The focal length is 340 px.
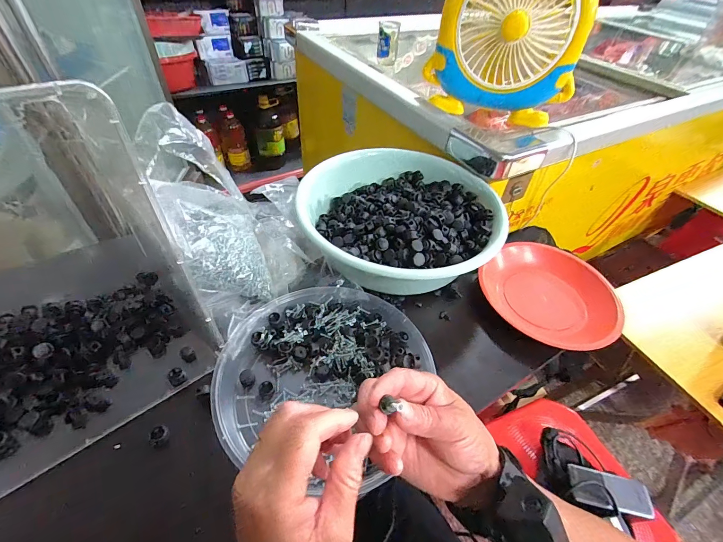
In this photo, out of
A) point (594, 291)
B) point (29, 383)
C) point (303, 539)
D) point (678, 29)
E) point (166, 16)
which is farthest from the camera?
point (678, 29)

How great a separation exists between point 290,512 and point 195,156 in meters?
0.386

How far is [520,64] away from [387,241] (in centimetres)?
43.2

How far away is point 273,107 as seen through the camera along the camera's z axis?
70.00 inches

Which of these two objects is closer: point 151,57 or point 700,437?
point 700,437

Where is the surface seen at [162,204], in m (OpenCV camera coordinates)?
(-0.205, -0.068, 0.350)

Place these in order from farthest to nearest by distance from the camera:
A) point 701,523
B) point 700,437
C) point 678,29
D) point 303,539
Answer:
1. point 678,29
2. point 701,523
3. point 700,437
4. point 303,539

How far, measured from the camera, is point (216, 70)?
154.3 cm

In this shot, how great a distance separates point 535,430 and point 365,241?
0.557m

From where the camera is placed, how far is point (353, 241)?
1.555ft

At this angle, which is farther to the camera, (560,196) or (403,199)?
(560,196)

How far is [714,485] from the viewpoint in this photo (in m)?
1.090

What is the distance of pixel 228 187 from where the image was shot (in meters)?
0.456

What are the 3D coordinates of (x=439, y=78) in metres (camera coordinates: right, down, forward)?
(0.150, -0.372, 0.655)

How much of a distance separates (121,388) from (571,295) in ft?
2.016

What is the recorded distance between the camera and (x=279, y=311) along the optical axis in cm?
43.1

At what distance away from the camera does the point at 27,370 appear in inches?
14.05

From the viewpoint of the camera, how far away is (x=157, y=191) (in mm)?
340

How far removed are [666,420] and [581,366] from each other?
1.409 ft

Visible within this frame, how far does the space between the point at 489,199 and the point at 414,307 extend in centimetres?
20.6

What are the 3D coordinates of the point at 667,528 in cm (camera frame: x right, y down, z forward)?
(49.9, 41.9, 55.3)

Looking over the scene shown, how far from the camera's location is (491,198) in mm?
518

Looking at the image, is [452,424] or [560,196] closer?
[452,424]
